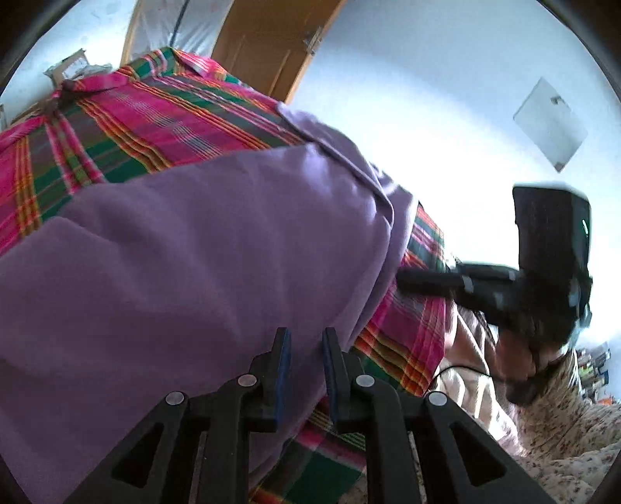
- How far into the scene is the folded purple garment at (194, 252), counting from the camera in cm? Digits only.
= 13
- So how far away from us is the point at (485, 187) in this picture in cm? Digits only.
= 101
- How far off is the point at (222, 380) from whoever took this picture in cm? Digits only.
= 11
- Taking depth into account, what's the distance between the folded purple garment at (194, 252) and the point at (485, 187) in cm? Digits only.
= 147
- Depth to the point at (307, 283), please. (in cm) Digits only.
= 16
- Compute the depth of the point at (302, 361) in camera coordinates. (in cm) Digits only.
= 13
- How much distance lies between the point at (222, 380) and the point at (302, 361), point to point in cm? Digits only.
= 5
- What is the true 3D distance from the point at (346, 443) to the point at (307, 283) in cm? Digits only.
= 11
